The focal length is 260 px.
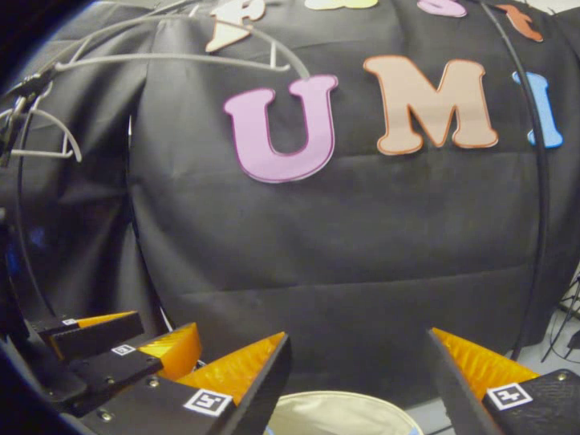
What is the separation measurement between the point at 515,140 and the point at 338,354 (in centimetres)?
88.4

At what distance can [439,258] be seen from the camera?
0.562m

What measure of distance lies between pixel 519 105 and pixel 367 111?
0.478 meters

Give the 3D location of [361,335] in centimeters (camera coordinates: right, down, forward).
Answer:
(18.4, 37.7, 62.4)

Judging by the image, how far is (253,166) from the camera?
63.3cm

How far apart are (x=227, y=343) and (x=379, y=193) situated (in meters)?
0.649

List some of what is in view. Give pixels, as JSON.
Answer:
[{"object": "pale hanger", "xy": [184, 56]}, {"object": "hamper", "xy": [329, 418]}]

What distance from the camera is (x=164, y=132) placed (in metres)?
0.660

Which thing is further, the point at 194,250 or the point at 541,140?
the point at 194,250

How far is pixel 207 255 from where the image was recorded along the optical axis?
0.666 meters

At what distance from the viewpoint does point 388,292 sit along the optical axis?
595 mm

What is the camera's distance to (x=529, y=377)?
48 millimetres

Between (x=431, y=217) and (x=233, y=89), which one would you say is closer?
(x=431, y=217)

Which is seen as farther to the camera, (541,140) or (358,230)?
(358,230)

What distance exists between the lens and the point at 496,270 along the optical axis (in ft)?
1.744

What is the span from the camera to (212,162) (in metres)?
0.645

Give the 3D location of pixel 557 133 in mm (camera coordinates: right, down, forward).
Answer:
(780, -328, 410)

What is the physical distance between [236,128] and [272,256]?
0.389 meters
